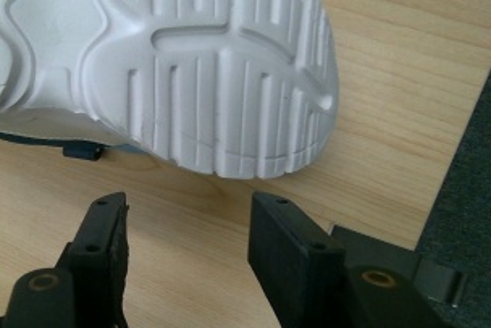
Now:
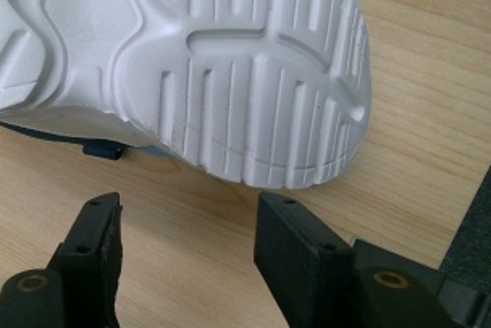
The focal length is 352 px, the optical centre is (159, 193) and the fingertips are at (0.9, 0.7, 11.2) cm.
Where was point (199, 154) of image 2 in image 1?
[169, 148]
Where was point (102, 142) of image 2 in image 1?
[79, 144]
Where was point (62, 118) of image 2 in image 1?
[36, 121]
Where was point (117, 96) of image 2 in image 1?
[86, 95]
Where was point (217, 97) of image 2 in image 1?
[184, 92]
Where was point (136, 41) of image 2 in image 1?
[102, 41]
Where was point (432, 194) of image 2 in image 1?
[404, 178]
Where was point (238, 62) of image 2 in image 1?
[203, 57]
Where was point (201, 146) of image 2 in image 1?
[171, 140]
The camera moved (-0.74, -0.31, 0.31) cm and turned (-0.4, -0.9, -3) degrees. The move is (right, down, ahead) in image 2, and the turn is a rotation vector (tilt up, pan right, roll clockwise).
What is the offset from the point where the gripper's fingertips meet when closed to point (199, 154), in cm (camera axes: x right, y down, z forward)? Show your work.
In image 1: (169, 148)
Lens distortion: small
With the camera's turn undone = (169, 148) rotated by (0.4, 0.9, 3) degrees = (177, 146)
Parallax in x = 177 − 199 = -22 px
Pixels from centre = 177 − 159 = 18 px
Depth = (focal length × move right − pixels from centre × move ahead) ÷ parallax = (352 × (-0.74) − 18 × 0.31) ÷ (-22) = (-260.48 − 5.58) ÷ (-22) = -266.06 ÷ (-22) = 12.1 cm
Right of the camera = (x − centre x) × depth ÷ focal length = (199 − 159) × 12.1 ÷ 352 = 1.4 cm
Down from the camera = (y − centre y) × depth ÷ focal length = (154 − 193) × 12.1 ÷ 352 = -1.3 cm
From the fingertips = (right, down, depth) − fingertips = (1.4, -1.3, 12.1) − (0.9, 0.7, 11.2) = (0.5, -2.0, 0.9) cm
Between the fingers? maybe
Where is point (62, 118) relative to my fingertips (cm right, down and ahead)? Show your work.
In image 1: (36, 121)
Lens distortion: small
With the camera's turn undone = (36, 121) rotated by (0.4, 0.9, 3) degrees = (46, 113)
Parallax in x = 46 − 62 = -16 px
Pixels from centre = 46 − 159 = -113 px
Depth = (focal length × move right − pixels from centre × move ahead) ÷ parallax = (352 × (-0.74) − (-113) × 0.31) ÷ (-16) = (-260.48 − (-35.03)) ÷ (-16) = -225.45 ÷ (-16) = 14.1 cm
Right of the camera = (x − centre x) × depth ÷ focal length = (62 − 159) × 14.1 ÷ 352 = -3.9 cm
Down from the camera = (y − centre y) × depth ÷ focal length = (118 − 193) × 14.1 ÷ 352 = -3.0 cm
From the fingertips = (right, down, depth) − fingertips = (-3.9, -3.0, 14.1) − (0.9, 0.7, 11.2) = (-4.8, -3.7, 2.9) cm
Between the fingers? no
